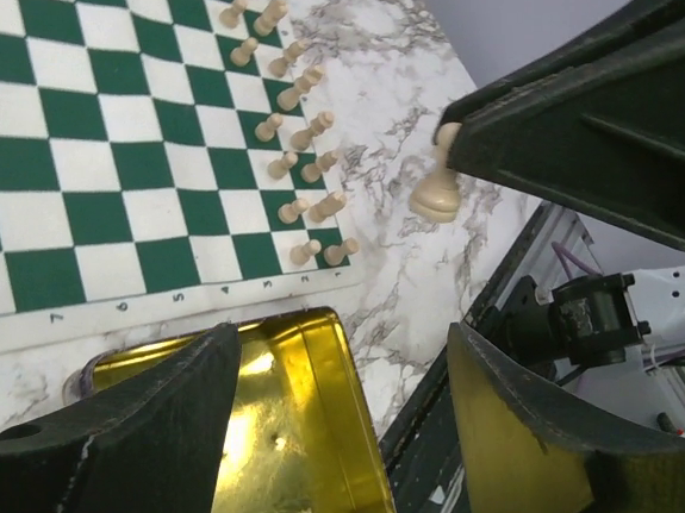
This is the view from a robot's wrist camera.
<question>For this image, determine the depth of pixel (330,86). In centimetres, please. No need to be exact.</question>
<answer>54 centimeters</answer>
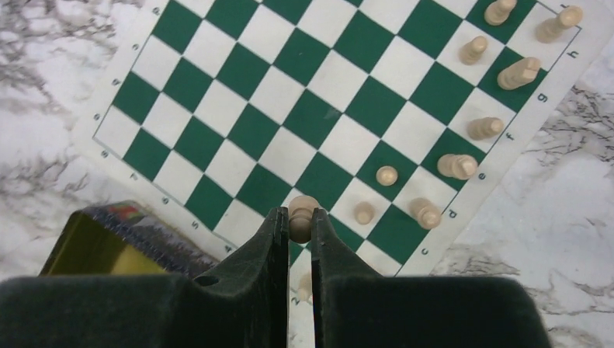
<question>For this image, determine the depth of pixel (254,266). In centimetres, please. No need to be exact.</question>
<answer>8 centimeters</answer>
